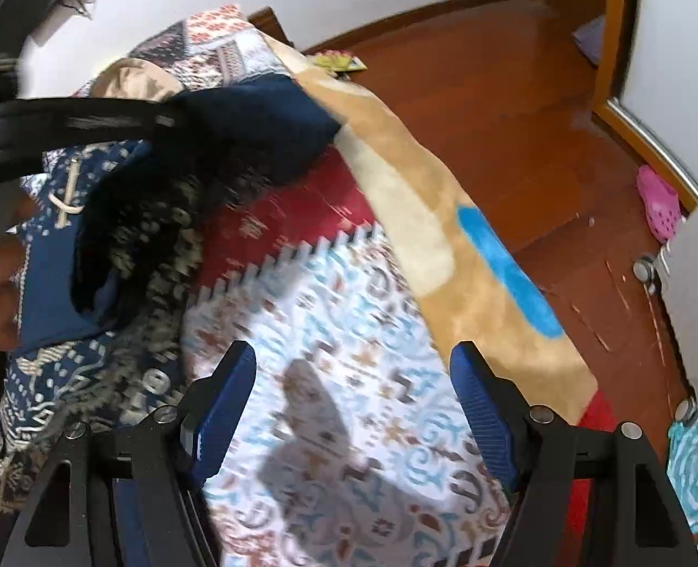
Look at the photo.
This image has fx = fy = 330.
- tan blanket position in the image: column 414, row 209
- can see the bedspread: 1
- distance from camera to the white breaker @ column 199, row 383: no white breaker visible
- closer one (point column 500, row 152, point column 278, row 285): point column 278, row 285
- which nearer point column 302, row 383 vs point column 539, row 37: point column 302, row 383
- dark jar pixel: no dark jar in this image
